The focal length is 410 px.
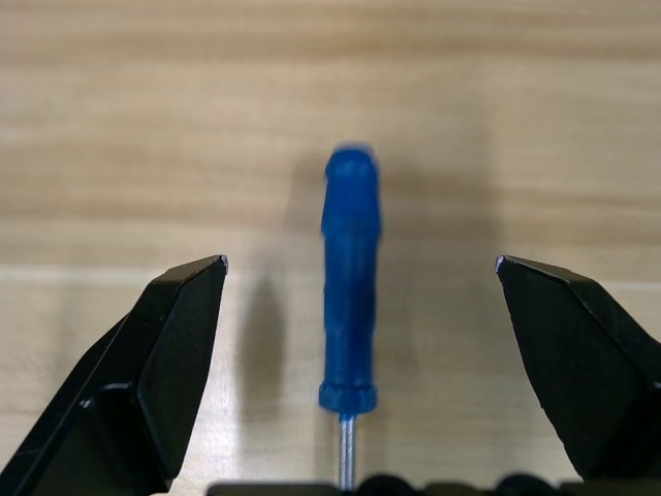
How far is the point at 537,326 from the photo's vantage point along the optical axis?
87 mm

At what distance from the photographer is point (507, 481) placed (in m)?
0.054

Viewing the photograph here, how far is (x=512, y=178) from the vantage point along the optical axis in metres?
0.150

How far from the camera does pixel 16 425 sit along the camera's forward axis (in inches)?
5.10

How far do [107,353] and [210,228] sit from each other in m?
0.085

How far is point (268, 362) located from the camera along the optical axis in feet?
0.440

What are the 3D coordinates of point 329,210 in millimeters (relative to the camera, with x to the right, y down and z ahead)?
(0, -12, 131)

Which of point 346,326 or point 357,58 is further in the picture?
point 357,58

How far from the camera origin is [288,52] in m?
0.159

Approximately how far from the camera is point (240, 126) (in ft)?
0.502

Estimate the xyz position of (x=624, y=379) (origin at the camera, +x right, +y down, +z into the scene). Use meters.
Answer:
(0.046, 0.021, 0.063)

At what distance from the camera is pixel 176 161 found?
0.493 ft

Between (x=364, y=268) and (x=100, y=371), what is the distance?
0.259 ft

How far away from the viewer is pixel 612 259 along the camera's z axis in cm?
14.3

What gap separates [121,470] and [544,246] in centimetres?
14.1

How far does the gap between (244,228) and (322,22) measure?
0.089 metres

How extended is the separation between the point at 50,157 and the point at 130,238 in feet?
0.150

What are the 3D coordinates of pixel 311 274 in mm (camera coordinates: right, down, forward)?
(-6, 9, 141)

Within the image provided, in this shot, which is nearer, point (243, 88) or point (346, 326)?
point (346, 326)

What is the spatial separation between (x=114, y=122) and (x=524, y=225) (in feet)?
0.515
